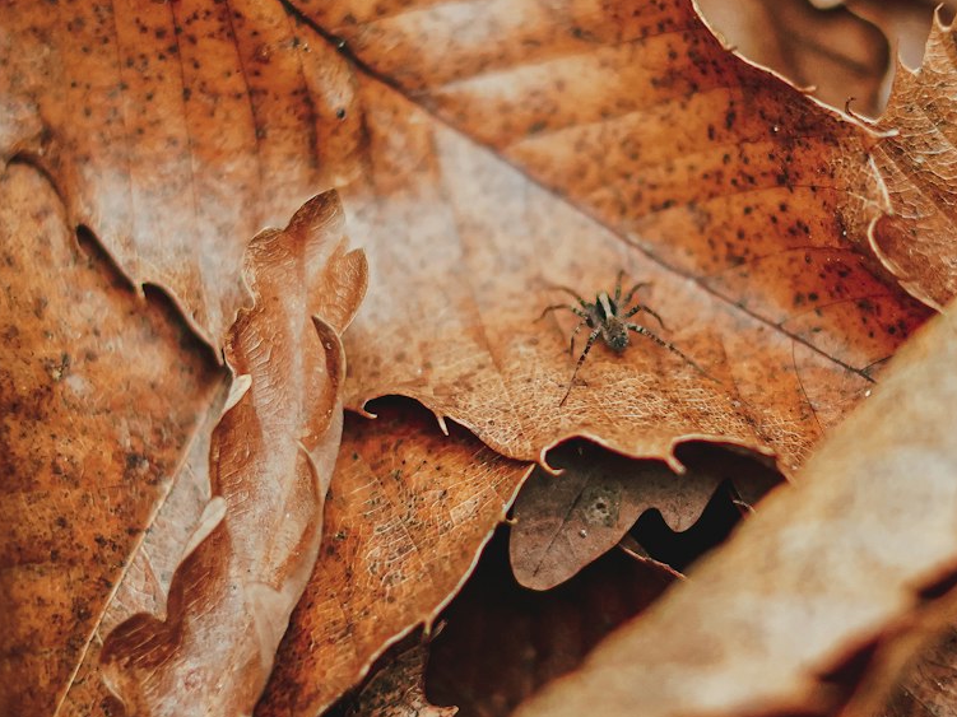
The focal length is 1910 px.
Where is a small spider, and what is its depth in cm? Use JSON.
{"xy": [611, 321], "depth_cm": 19.1}
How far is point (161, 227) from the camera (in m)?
0.195
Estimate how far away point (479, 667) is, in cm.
18.7
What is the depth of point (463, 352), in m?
0.191
